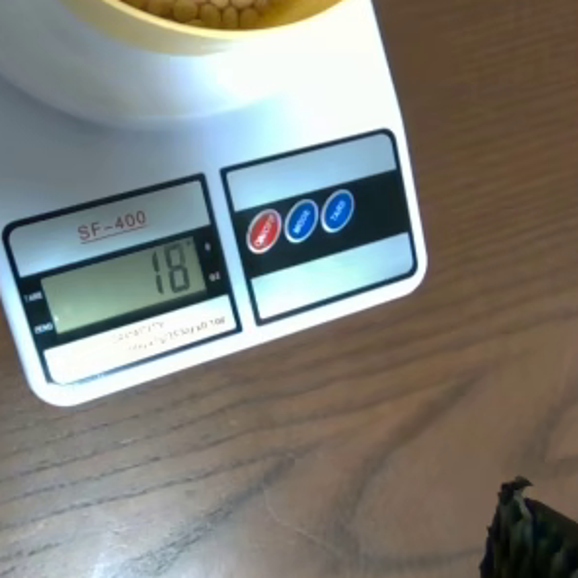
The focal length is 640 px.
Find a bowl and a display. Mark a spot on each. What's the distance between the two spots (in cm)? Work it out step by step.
Bowl: pixel (147, 28), depth ~ 14.8 cm
Display: pixel (151, 278), depth ~ 20.9 cm
Gap across the image ~ 5.6 cm
Depth gap = 20.9 - 14.8 = 6.1 cm
Total distance = sqrt(gap across the image**2 + depth gap**2) = sqrt(5.6**2 + 6.1**2) = 8.3 cm
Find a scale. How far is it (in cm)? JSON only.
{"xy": [190, 182], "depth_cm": 20.9}
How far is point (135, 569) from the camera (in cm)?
22.8
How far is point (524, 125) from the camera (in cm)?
26.9
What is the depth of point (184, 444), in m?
0.232
